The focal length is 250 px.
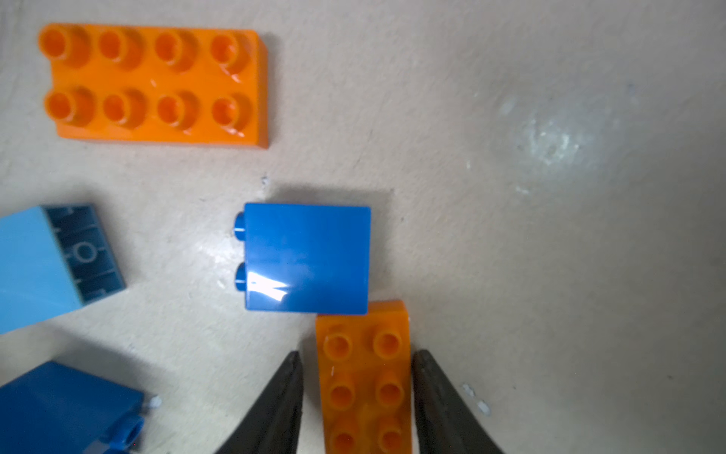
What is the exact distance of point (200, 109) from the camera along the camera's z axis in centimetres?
7.8

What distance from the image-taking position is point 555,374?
10.0 cm

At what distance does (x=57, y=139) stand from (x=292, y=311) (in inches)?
3.88

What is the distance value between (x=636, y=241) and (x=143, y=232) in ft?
0.587

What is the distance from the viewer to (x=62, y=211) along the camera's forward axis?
0.082 metres

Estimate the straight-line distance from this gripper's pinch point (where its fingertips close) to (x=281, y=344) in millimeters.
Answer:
31

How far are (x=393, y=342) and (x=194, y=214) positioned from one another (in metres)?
0.081

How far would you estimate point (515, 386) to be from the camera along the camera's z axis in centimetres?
10.0

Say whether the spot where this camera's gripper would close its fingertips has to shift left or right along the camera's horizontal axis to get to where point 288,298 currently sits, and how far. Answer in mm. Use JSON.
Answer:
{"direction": "left", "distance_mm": 22}

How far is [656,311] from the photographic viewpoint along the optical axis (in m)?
0.097

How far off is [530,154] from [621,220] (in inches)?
1.62

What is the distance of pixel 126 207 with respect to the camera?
90mm

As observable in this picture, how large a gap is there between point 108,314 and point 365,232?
101mm

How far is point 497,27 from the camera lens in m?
0.084

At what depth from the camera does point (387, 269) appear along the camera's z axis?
0.308 ft

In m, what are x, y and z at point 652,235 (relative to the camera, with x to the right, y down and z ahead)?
(0.107, 0.004, 0.093)

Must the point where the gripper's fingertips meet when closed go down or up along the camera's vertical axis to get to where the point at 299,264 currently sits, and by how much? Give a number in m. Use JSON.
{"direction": "up", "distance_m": 0.039}

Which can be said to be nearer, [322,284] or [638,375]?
[322,284]

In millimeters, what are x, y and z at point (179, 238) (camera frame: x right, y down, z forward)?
(-65, 4, 92)

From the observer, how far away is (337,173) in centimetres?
9.0

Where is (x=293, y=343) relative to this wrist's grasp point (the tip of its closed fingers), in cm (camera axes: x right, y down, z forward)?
(-2.6, -0.8, 0.2)

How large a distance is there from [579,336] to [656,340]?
1.19 inches

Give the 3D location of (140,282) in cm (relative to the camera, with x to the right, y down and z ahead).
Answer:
(-8.0, 2.0, 9.4)

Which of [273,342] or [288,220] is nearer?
[288,220]
